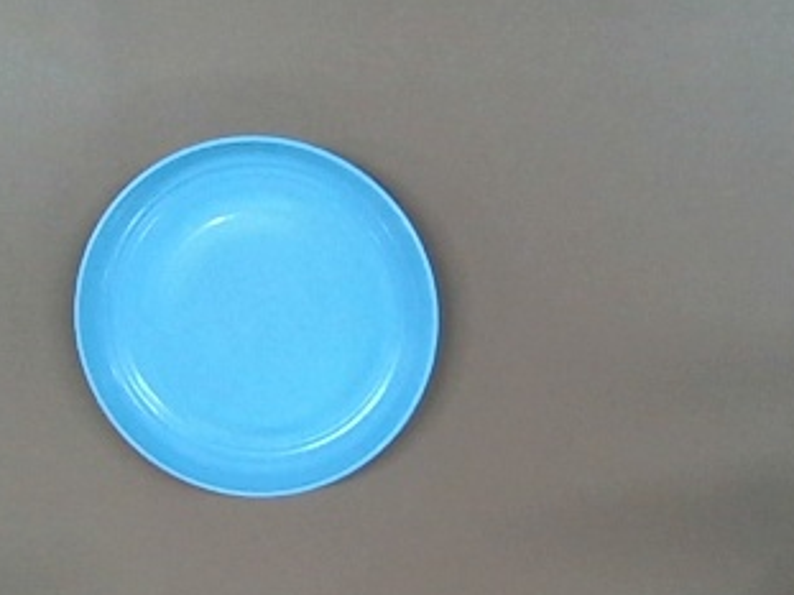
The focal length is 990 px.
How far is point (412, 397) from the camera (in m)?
0.550
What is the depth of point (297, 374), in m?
0.558
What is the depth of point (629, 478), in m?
0.576
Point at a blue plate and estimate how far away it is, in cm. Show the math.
Location: (254, 289)
Opposite edges: (78, 332), (434, 300)
Apparent span = √((434 − 78)² + (332 − 300)²) = 357 px
Physical span ≈ 19.6 cm
Depth = focal length × physical span ÷ apparent span = 990 × 19.6 ÷ 357 = 54.4 cm
